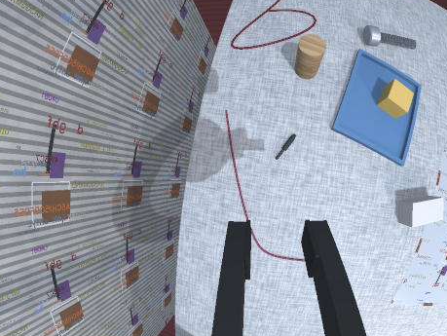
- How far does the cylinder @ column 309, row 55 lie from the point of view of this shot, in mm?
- Approx. 218 mm.
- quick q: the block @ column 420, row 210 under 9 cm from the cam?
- No.
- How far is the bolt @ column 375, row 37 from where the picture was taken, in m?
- Approx. 0.223 m.
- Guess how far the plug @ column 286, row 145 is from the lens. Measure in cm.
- Approx. 27.8 cm.
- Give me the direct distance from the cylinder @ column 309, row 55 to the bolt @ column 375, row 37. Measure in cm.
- Approx. 15.3 cm.
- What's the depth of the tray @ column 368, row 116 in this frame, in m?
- Approx. 0.252 m.
